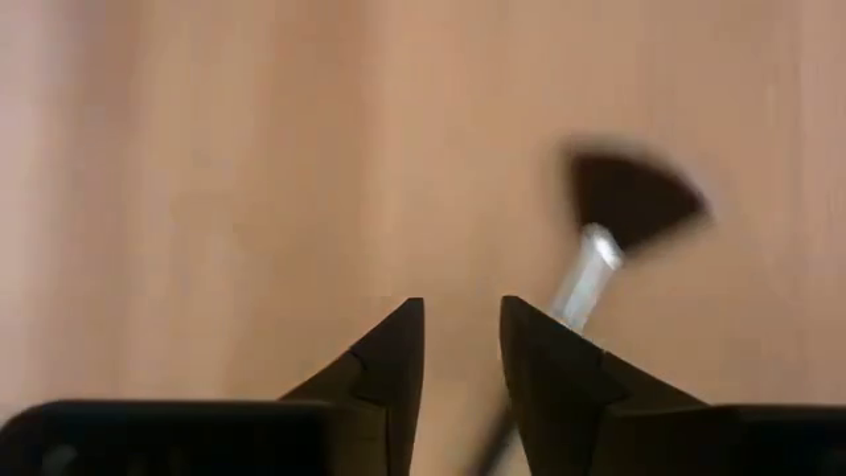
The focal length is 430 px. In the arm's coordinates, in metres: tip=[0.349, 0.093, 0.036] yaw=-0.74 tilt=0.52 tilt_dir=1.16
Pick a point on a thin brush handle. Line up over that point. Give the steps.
Thin brush handle: pixel (600, 255)
Where the gripper would land: (478, 313)
Gap right in the picture ≈ 0.042 m
Gap up in the picture ≈ 0.019 m
Picture right, in the arm's axes = (cos(yaw), sin(yaw)) = (cos(-0.74), sin(-0.74)) = (0.738, -0.674)
Picture up, in the arm's axes = (-sin(yaw), cos(yaw)) = (0.674, 0.738)
Move = gap right * picture right + gap up * picture up = 0.042 * (0.738, -0.674) + 0.019 * (0.674, 0.738) = (0.044, -0.014) m
Goal = tip + move = (0.349, 0.093) + (0.044, -0.014) = (0.393, 0.079) m
Length of the move = sqrt(0.044^2 + (-0.014)^2) = 0.046 m
Lined up before moving (within 0.02 m)? 0.046 >= 0.02, so no
